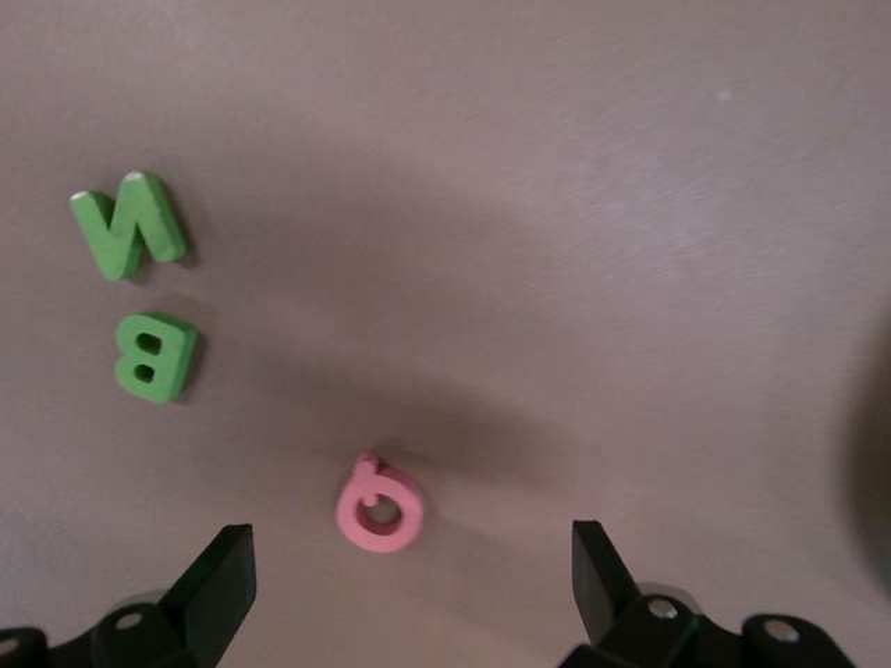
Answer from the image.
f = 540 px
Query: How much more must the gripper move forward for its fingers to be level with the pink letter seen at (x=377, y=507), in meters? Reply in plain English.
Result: Moving straight along its axis, the tool tip reaches the level of the pink letter seen at (x=377, y=507) after 0.045 m.
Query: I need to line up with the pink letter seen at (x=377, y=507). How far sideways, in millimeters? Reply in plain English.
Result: Measured left/right from the fingertips, the pink letter seen at (x=377, y=507) sits 16 mm left.
